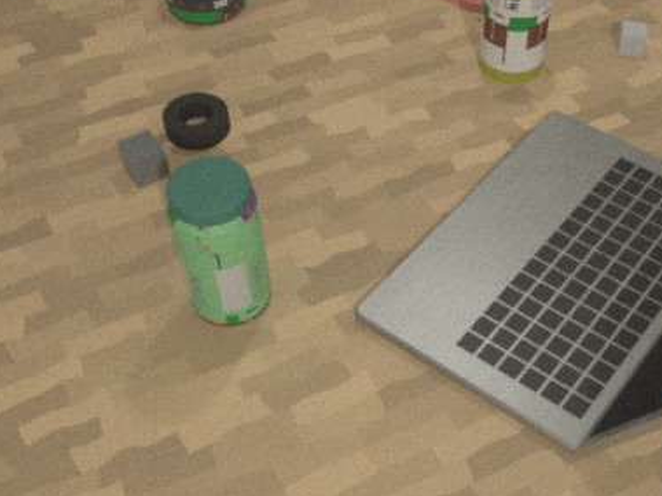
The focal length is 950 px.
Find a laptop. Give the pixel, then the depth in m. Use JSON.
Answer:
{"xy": [629, 278], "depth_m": 0.763}

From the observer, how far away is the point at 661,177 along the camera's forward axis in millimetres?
836

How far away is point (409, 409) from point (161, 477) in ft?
0.61

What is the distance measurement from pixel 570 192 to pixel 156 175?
14.62 inches

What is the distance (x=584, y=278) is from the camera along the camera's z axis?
764mm

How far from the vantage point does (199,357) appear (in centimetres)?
74.9

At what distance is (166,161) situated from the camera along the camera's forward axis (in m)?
0.87

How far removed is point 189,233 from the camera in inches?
26.86

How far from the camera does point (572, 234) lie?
79.6cm

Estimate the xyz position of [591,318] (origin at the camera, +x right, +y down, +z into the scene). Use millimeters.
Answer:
(205, 56, 737)

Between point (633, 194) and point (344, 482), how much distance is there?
368mm

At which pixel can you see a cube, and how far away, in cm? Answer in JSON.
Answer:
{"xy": [633, 39], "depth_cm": 95.5}

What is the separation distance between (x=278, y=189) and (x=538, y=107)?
0.27 m

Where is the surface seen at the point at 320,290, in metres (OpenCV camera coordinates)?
(-0.008, 0.035, 0.787)

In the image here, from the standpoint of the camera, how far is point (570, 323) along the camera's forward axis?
2.410 feet

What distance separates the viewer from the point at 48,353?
75.9cm
